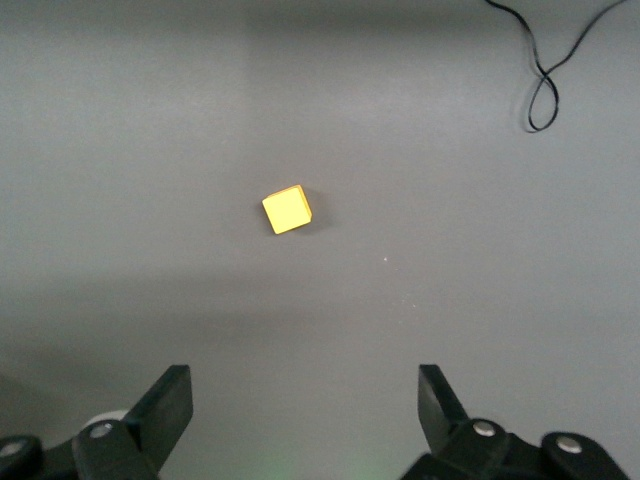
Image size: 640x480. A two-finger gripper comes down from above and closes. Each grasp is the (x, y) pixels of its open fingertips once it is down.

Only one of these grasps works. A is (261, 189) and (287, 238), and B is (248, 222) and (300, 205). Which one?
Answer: A

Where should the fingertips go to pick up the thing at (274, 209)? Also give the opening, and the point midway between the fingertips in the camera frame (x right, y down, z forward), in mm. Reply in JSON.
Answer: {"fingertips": [[265, 217], [312, 199]], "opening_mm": 72, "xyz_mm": [-47, -46, 543]}

